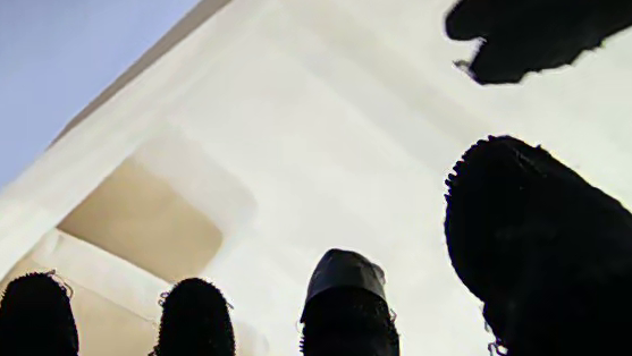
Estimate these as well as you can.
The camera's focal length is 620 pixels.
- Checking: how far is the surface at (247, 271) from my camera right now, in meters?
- Depth: 0.553 m.
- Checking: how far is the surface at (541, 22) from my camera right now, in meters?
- Depth: 0.208 m.
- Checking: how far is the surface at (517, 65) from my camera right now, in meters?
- Depth: 0.217 m.
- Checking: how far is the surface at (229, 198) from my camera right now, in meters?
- Depth: 0.569 m.
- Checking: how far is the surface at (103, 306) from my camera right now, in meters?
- Depth: 0.502 m.
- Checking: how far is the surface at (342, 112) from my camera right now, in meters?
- Depth: 0.651 m.
